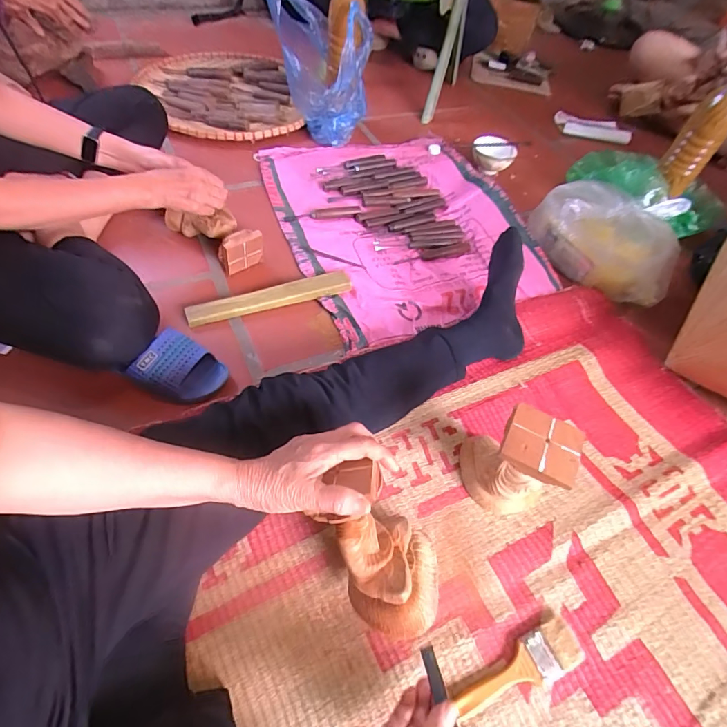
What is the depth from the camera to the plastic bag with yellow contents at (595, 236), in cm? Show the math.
Edges: (534, 208), (673, 273)
True span across the view ≈ 30.3 cm
Apparent span = √((673 − 534)² + (273 − 208)²) = 153 px
Focal length ≈ 420 px
Depth = focal length × true span ÷ apparent span = 420 × 30.3 ÷ 153 = 83.2 cm
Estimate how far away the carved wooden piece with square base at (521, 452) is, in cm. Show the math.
Edges: (459, 459), (580, 459)
True span across the view ≈ 15.0 cm
Apparent span = 580 − 459 = 121 px
Depth = focal length × true span ÷ apparent span = 420 × 15.0 ÷ 121 = 52.1 cm
